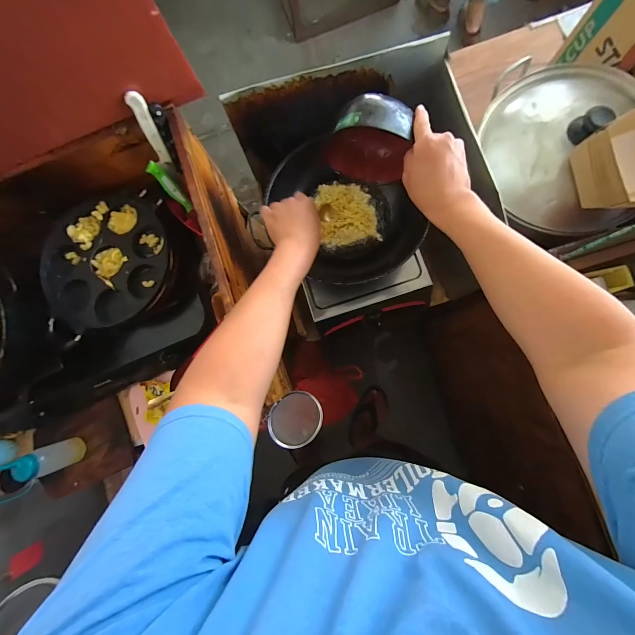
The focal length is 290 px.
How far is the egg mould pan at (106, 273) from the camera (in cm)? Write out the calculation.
Edges: (107, 197), (106, 328)
Actual size across the view: about 26.9 cm
Size in pixels = sqrt((107 - 106)^2 + (328 - 197)^2) = 131 px
Depth = focal length * actual size / size in pixels = 290 * 26.9 / 131 = 59.5 cm
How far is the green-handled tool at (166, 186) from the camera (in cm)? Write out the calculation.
Edges: (148, 162), (192, 210)
Actual size across the view: about 12.8 cm
Size in pixels = sqrt((192 - 148)^2 + (210 - 162)^2) = 65 px
Depth = focal length * actual size / size in pixels = 290 * 12.8 / 65 = 57.1 cm
